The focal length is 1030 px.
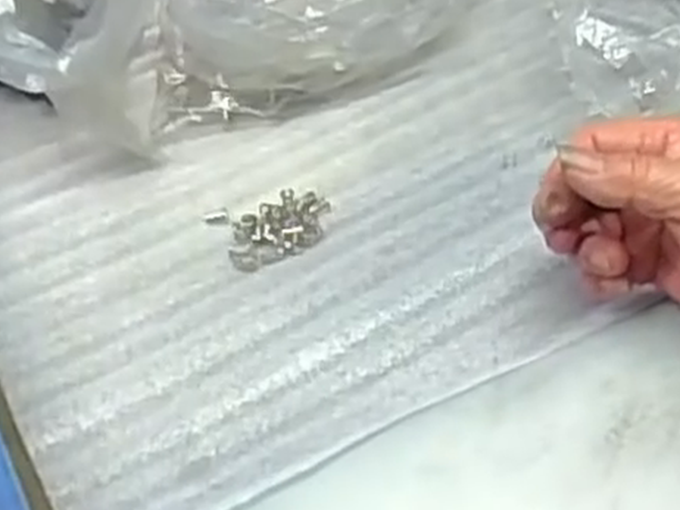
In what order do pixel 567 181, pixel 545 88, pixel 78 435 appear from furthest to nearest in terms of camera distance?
pixel 545 88 > pixel 78 435 > pixel 567 181

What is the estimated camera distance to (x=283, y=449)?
0.404 meters

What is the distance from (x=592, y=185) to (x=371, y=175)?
15.8 cm

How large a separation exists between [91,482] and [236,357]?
7.2 centimetres

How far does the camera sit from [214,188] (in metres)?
0.513

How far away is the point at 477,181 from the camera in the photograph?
1.612 feet

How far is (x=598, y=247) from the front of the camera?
1.302 ft

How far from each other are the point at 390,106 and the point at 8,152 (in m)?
0.200

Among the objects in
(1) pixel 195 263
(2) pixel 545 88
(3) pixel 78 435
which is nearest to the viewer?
(3) pixel 78 435

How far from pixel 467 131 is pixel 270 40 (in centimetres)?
10.9

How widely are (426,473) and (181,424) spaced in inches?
3.97

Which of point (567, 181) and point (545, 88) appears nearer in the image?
point (567, 181)

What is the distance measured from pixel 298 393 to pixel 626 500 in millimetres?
136

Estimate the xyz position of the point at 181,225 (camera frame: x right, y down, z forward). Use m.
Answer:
(-0.074, -0.015, 0.502)

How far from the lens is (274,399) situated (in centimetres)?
42.3

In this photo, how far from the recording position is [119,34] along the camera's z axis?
1.585 ft

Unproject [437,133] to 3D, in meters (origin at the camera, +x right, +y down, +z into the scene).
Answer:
(0.050, -0.062, 0.522)

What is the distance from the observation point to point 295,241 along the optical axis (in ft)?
1.588

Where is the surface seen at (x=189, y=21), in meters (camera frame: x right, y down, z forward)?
(-0.076, -0.119, 0.531)

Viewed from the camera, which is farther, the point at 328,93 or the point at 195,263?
the point at 328,93

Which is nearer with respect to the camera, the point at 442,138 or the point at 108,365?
the point at 108,365

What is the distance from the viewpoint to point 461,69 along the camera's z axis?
553 mm

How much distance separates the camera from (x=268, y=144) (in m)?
0.535
